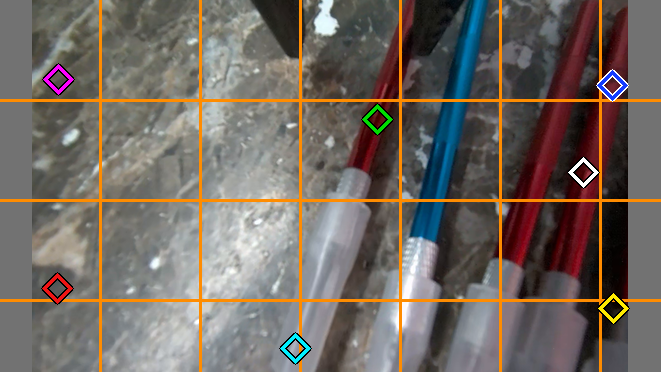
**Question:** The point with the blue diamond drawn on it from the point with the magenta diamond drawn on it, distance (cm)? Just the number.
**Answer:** 18.2

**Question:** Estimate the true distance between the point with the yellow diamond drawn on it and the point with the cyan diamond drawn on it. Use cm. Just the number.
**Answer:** 7.9

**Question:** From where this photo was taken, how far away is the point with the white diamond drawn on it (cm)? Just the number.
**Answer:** 7.7

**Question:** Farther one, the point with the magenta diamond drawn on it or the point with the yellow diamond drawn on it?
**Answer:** point with the magenta diamond drawn on it

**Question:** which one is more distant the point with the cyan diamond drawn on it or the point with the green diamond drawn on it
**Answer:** point with the green diamond drawn on it

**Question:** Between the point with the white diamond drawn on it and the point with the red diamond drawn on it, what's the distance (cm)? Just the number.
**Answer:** 14.5

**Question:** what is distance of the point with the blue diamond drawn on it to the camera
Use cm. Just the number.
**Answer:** 8.7

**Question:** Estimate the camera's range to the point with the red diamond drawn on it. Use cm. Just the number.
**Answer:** 8.7

